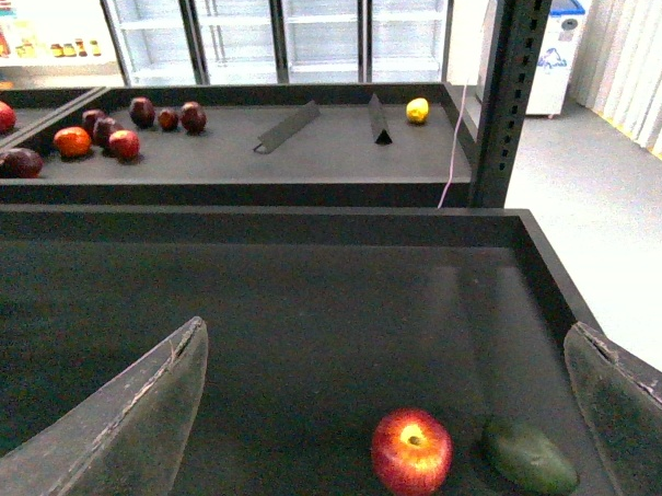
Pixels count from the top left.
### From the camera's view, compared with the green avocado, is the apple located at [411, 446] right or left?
Left

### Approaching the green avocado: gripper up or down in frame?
Down

